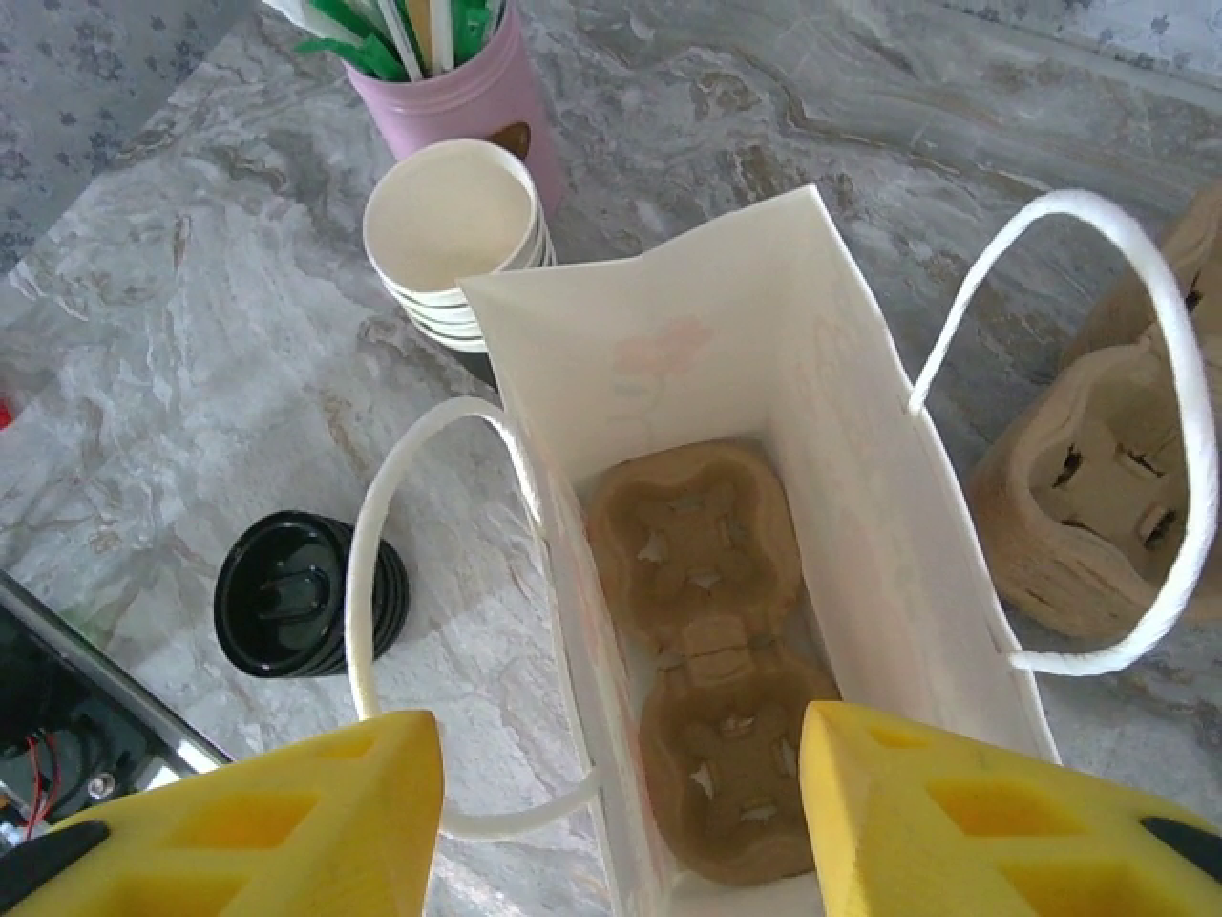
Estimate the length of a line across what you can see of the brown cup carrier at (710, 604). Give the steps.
Real size ≈ 21.9 cm
Endpoints: (674, 449), (774, 879)
Apparent size = sqrt((774 - 674)^2 + (879 - 449)^2) = 441 px
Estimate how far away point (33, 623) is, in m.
0.49
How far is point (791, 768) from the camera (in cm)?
39.9
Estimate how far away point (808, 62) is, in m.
0.56
